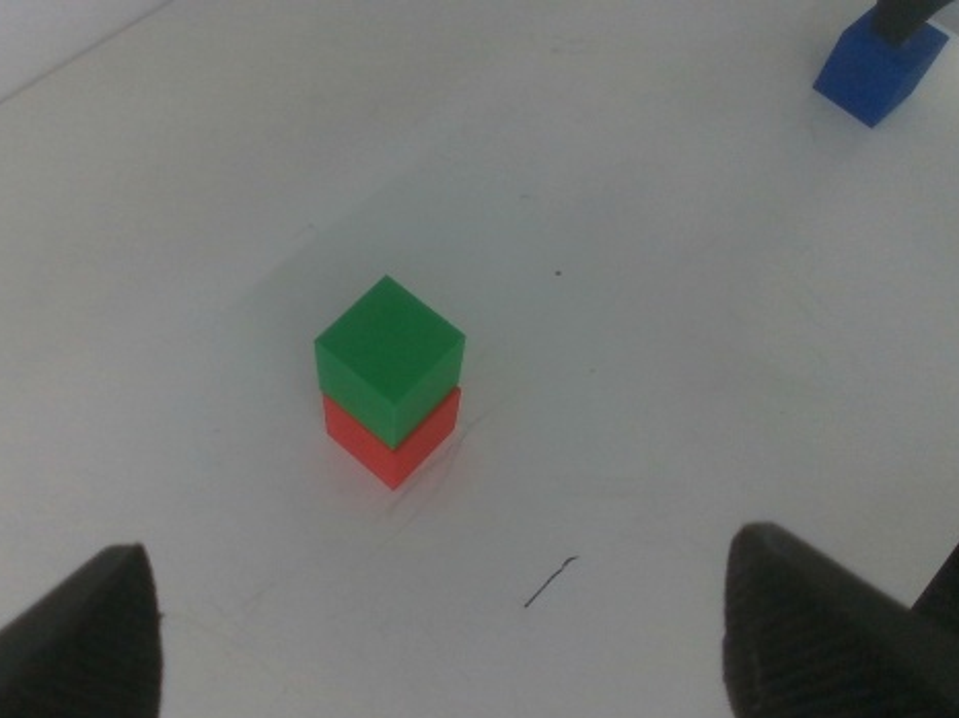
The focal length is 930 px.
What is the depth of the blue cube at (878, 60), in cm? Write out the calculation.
Actual size ≈ 5.5 cm
Opposite edges: (841, 35), (914, 85)
Size in pixels = √((914 - 841)² + (85 - 35)²) = 88 px
Depth = focal length · actual size / size in pixels = 930 · 5.5 / 88 = 58.1 cm
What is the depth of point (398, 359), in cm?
41.1
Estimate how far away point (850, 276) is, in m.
0.566
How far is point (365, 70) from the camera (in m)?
0.677
